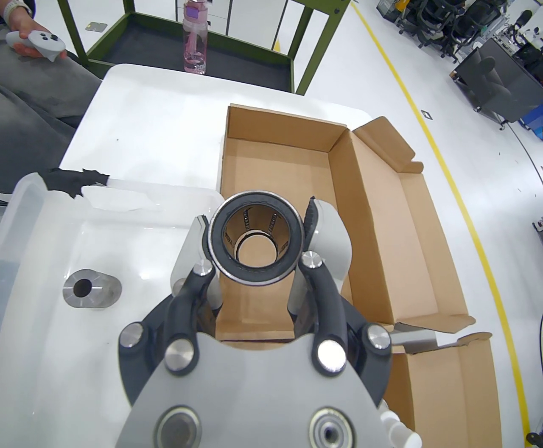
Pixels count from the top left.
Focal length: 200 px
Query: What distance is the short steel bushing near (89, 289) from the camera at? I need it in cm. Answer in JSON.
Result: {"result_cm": 20.8}
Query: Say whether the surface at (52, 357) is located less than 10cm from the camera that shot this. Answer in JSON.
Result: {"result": false}
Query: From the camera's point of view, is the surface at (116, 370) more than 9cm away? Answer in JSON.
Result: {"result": true}
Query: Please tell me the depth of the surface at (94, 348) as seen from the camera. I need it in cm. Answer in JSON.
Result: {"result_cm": 21.8}
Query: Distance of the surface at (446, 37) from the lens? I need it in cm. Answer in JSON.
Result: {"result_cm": 294.6}
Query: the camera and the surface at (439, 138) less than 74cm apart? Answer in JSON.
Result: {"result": false}
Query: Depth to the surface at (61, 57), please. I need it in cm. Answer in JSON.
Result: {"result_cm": 43.2}
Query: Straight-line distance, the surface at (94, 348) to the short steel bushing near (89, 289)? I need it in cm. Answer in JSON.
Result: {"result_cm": 7.5}
